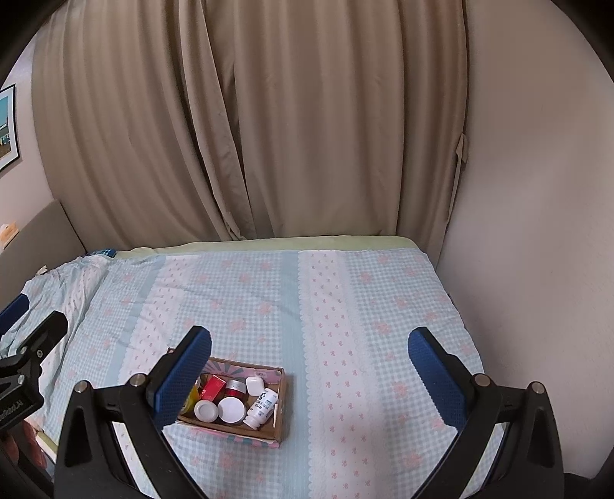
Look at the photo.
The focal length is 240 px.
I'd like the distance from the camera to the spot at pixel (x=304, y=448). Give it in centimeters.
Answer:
38.9 cm.
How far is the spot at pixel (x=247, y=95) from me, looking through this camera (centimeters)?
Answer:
64.6 cm.
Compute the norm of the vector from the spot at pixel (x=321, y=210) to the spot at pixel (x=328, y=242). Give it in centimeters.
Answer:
12.5 cm.
